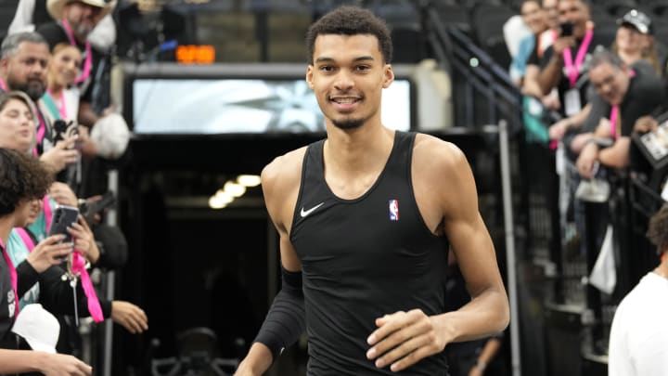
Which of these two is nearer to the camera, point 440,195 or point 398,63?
point 440,195

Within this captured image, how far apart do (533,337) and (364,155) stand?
43.9 ft

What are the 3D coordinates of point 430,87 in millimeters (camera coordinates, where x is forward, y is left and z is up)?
(24767, -1120, 1169)

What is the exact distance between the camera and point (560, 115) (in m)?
17.8

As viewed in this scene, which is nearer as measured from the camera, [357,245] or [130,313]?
[357,245]

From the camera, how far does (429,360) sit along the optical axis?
21.2 feet

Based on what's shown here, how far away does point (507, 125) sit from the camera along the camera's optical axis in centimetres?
2066

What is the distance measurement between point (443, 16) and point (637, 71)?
12.8 m

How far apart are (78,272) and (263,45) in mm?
16471

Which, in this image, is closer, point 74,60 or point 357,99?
point 357,99

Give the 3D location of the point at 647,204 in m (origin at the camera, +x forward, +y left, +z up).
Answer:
(14.72, -2.17, -0.12)

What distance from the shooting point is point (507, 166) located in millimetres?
19770

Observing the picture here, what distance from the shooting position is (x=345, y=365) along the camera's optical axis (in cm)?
652

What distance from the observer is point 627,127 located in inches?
570

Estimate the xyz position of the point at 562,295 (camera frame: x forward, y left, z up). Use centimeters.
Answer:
(1877, -202, -95)

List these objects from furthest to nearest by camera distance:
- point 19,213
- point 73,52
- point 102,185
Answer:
point 102,185 > point 73,52 > point 19,213

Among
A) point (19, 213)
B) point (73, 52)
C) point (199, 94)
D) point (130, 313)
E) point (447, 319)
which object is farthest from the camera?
point (199, 94)

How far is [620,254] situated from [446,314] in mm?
9020

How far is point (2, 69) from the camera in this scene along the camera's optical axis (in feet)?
38.7

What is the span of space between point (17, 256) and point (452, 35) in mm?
14921

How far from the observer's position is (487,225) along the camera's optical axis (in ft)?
75.0

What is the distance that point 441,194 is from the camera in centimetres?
656

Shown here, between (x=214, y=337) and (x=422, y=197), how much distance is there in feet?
39.2
